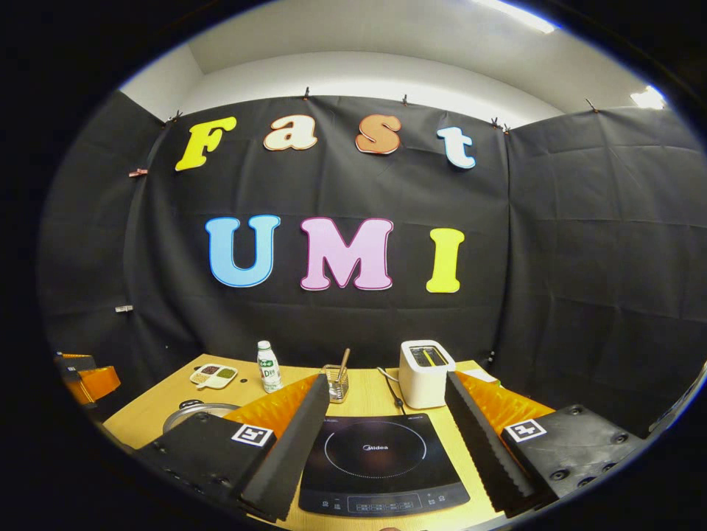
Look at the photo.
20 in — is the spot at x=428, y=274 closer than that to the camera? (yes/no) No
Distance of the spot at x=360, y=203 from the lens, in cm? Close to 93.0 cm.
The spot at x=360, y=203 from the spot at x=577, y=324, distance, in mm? Roughly 1097 mm in a straight line.
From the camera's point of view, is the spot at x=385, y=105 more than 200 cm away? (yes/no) No
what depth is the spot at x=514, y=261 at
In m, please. Around 0.970 m.
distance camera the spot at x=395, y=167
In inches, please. 36.9 in.
